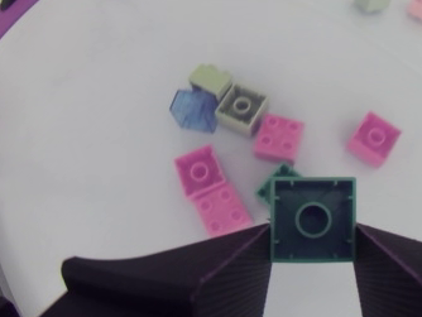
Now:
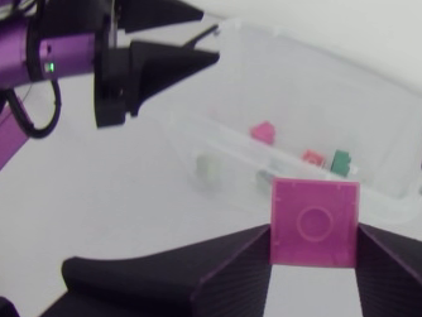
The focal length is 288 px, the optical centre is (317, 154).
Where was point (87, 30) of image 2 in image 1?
out of view
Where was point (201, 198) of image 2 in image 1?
[281, 1]
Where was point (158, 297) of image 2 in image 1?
on the gripper
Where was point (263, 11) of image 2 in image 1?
out of view
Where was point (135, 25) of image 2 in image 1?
out of view
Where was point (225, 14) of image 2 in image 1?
out of view
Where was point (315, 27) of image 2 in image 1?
out of view
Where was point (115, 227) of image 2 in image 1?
[164, 22]
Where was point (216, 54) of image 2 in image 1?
out of view
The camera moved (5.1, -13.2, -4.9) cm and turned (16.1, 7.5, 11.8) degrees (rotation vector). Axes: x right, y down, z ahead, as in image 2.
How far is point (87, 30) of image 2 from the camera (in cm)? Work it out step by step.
In image 1: out of view, so can't triangulate
Depth: about 13.2 cm
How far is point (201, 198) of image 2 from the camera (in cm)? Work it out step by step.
In image 1: (281, 1)
Lens distortion: too large to triangulate
Depth: about 36.5 cm
